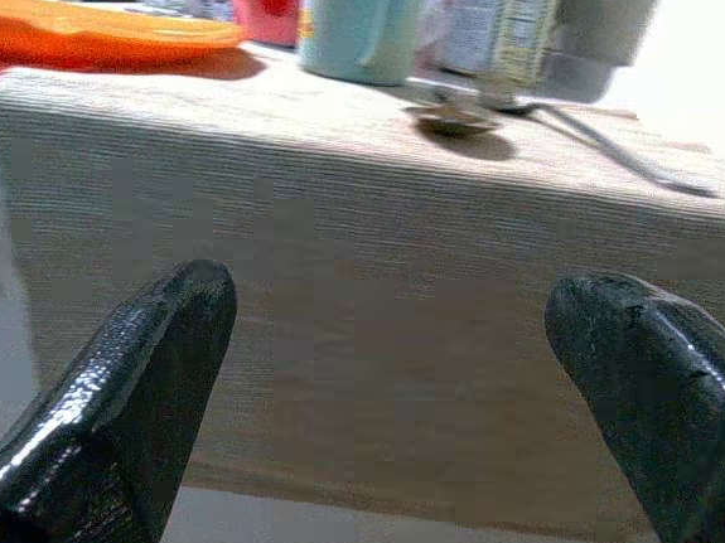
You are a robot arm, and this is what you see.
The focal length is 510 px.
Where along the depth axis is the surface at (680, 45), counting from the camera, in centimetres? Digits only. 37.5
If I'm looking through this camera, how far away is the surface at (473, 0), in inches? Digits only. 18.3
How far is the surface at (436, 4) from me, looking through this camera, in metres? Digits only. 0.455
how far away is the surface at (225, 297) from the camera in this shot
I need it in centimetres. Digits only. 9.5
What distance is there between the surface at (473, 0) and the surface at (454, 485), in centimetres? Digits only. 41.9
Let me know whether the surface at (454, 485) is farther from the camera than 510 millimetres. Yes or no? no
